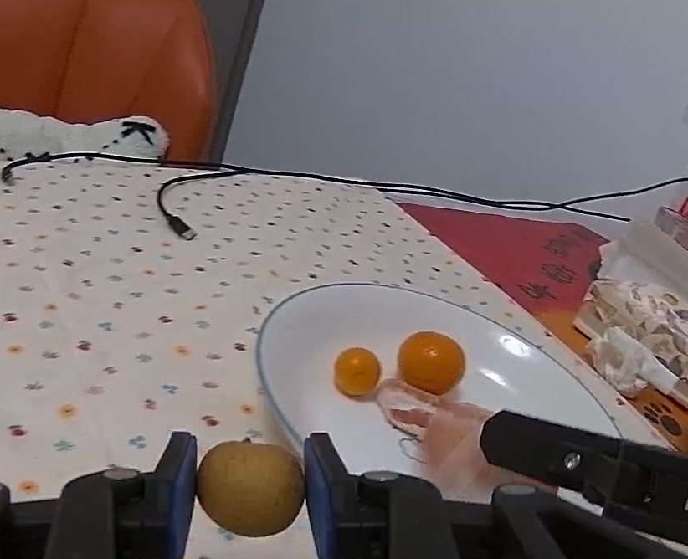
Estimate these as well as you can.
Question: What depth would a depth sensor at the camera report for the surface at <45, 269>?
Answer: approximately 34.5 centimetres

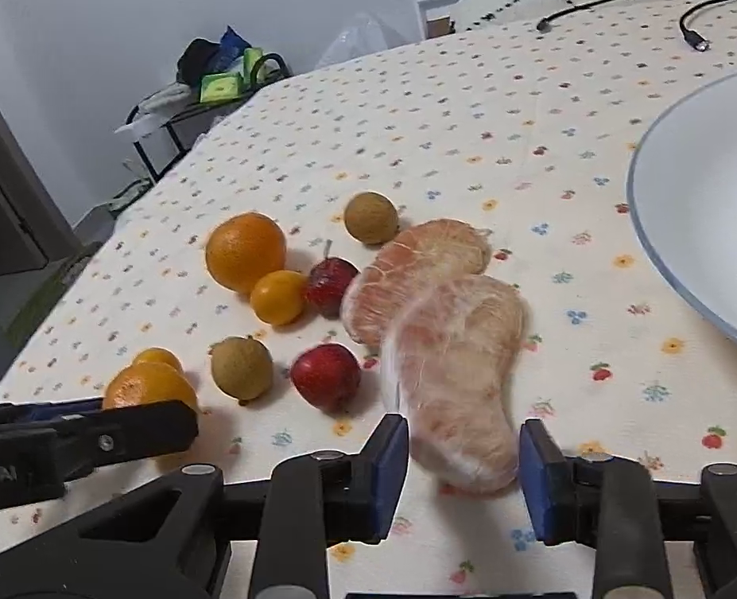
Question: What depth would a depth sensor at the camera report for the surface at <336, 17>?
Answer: approximately 177.4 centimetres

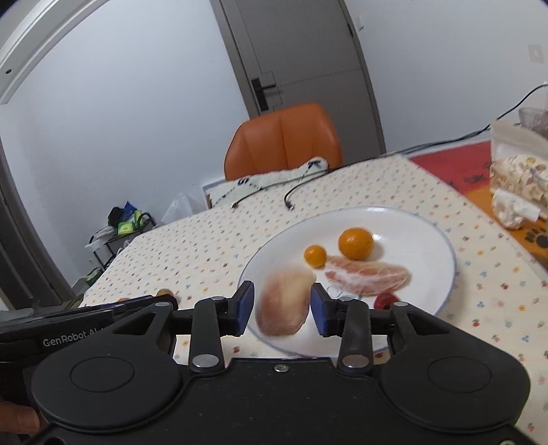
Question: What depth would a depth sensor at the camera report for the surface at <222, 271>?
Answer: approximately 35.0 centimetres

